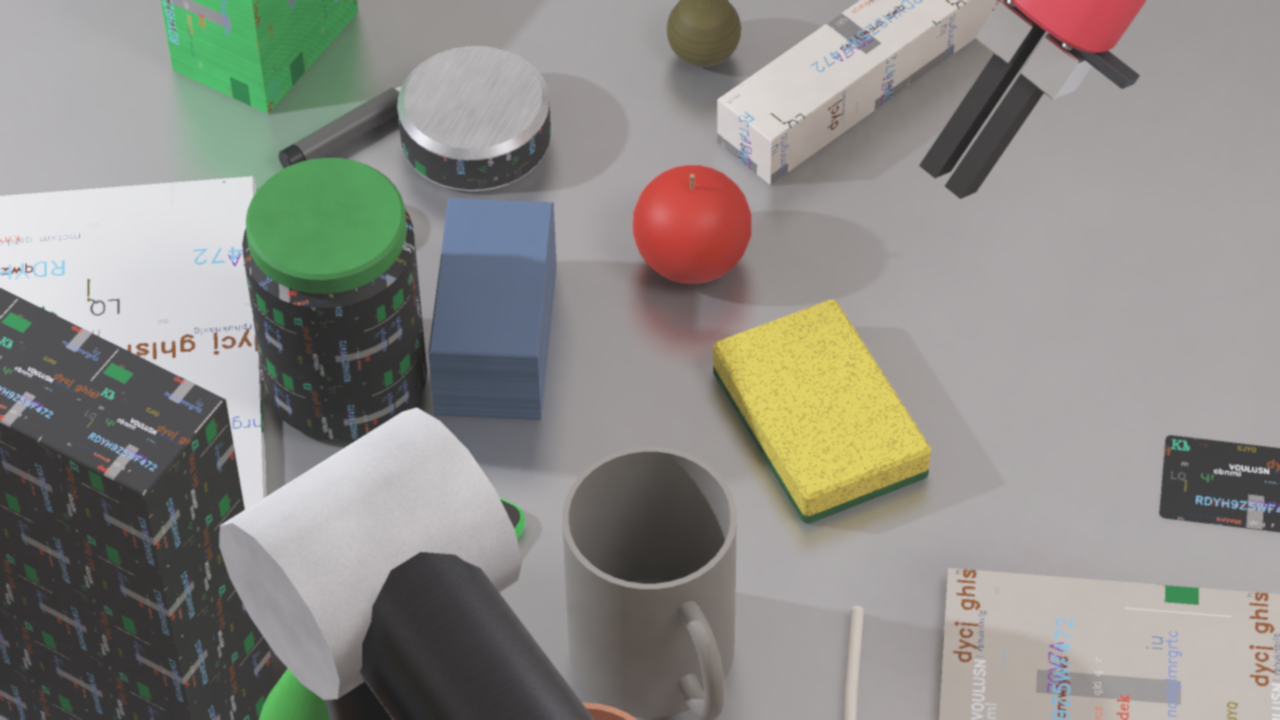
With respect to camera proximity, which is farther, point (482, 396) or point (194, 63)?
point (194, 63)

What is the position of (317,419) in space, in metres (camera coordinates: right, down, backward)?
(-0.169, 0.031, -1.833)

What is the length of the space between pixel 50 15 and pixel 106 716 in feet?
1.740

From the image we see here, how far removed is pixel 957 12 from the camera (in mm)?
1990

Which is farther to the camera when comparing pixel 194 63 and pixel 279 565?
pixel 194 63

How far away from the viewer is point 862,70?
6.430 feet

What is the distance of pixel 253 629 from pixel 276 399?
8.84 inches

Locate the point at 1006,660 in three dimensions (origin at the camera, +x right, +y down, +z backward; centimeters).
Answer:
(18.3, 15.0, -175.1)

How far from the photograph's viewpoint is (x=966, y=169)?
1700 mm

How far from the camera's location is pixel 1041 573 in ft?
5.888

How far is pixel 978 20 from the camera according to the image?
79.29 inches

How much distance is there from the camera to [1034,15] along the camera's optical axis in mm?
1646

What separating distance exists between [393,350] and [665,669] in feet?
0.754

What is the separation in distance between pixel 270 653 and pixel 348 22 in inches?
17.37

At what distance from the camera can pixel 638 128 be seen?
1985 millimetres

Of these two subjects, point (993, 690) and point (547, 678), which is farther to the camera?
point (993, 690)

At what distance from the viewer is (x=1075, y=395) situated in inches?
73.42
